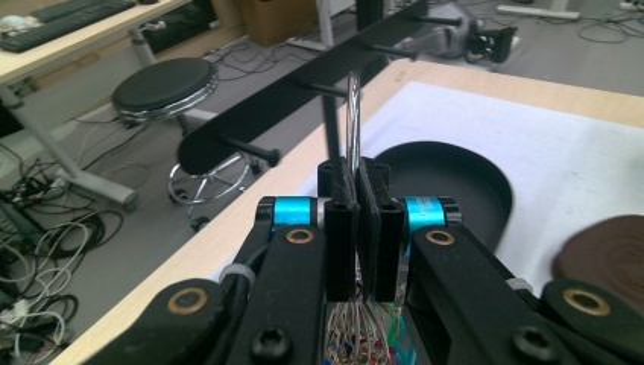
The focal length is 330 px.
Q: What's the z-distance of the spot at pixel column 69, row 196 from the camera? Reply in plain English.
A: About 145 cm.
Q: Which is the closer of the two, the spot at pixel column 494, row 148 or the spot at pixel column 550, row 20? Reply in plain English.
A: The spot at pixel column 494, row 148 is in front.
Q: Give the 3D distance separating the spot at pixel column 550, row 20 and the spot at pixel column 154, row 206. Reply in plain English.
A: Roughly 255 cm.
